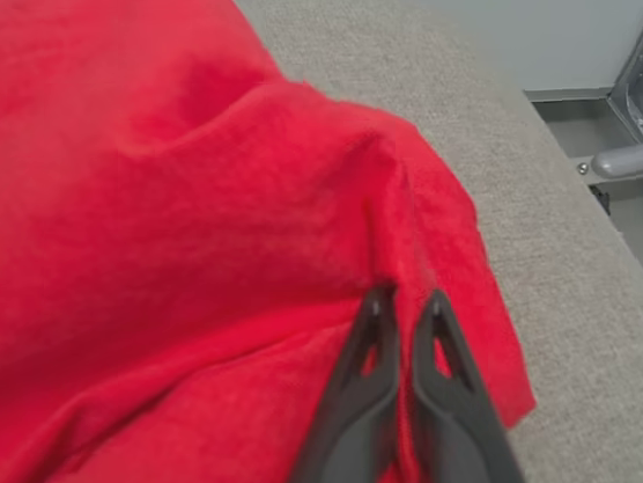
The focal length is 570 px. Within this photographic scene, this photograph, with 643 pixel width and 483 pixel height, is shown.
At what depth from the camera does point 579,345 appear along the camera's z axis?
19.2 centimetres

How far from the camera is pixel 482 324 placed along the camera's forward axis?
15.8 cm

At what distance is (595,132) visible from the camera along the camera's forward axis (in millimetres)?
741

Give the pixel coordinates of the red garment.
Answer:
[22,243]

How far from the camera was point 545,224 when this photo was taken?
0.24 m

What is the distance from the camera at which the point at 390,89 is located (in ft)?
0.89

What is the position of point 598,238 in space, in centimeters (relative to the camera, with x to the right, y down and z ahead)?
(12.2, -0.2, 23.6)

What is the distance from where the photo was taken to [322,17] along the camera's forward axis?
12.17 inches

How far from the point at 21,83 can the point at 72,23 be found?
0.02m

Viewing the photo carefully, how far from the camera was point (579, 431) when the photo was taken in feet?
0.56

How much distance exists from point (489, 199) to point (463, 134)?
4.0 centimetres

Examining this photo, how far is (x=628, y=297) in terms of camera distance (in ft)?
0.70

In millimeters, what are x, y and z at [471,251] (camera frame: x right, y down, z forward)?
(47, 3, 174)
